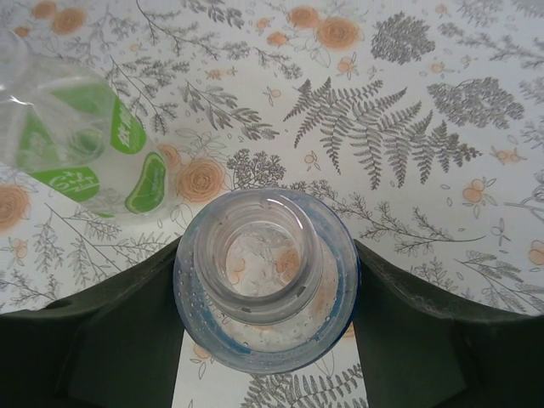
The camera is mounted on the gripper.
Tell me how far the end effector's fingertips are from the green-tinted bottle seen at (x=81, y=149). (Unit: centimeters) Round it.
Roughly 11 centimeters.

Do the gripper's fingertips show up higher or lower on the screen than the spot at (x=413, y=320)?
Higher.

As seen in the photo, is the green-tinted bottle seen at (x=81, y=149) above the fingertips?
Yes.

